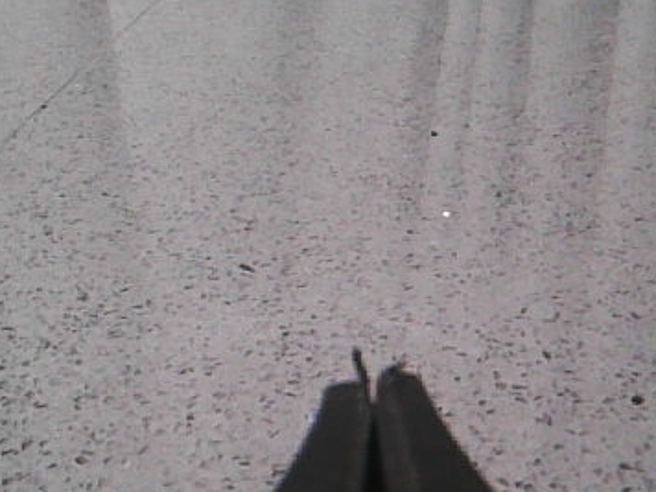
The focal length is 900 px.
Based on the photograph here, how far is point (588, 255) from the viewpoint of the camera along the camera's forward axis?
29.1 cm

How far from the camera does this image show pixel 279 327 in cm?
26.7

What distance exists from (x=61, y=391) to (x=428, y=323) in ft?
0.337

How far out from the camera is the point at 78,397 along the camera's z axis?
24.6cm

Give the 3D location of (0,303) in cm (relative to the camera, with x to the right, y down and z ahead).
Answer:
(-10.0, 1.7, 28.7)

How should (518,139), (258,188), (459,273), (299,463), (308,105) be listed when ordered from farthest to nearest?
(308,105) → (518,139) → (258,188) → (459,273) → (299,463)

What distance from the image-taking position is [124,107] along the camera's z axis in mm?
423

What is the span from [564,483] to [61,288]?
166 mm

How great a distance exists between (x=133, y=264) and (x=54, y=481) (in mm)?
95

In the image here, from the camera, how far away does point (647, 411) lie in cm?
22.8

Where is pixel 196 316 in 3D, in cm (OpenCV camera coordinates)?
(-3.9, 2.1, 27.5)

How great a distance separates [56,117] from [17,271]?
0.135m

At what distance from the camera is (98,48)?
499mm

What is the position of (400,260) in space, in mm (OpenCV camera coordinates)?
(24, 5, 296)

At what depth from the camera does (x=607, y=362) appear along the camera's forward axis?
0.245 meters

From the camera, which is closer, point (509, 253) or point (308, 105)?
point (509, 253)

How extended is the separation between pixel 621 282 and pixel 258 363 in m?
0.115

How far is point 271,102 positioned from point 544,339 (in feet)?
0.694

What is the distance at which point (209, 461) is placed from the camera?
0.223 metres

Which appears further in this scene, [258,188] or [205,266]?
[258,188]

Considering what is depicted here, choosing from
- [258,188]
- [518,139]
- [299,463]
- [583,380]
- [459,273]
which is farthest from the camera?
[518,139]

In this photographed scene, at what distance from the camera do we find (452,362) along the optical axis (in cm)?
24.9

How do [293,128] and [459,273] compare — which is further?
[293,128]
